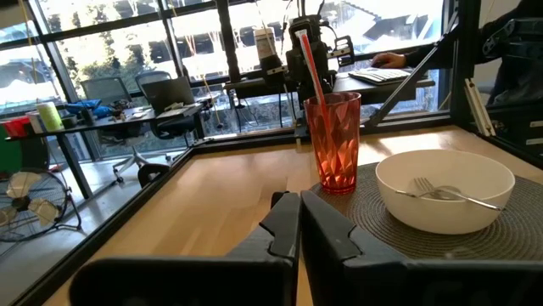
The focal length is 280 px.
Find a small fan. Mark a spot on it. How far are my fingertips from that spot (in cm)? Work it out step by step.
Where the fingertips would meet: pixel (299, 203), depth ≈ 11.0 cm
Small fan: pixel (35, 196), depth ≈ 231.3 cm
Forward = object depth − fingertip depth = 231.3 − 11.0 = 220.3 cm
Right of the fingertips ≈ -204.6 cm
Down from the fingertips ≈ 33.0 cm
Distance = √(forward² + right² + down²) = √(220.3² + (-204.6)² + 33.0²) = 302.5 cm
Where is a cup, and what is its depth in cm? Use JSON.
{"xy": [334, 128], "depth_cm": 43.0}
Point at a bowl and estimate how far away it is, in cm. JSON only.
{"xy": [464, 170], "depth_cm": 40.5}
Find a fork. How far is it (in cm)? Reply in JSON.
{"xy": [425, 186], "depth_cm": 43.3}
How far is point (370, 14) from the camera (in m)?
3.074
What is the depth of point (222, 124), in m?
3.204
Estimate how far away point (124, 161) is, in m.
3.373
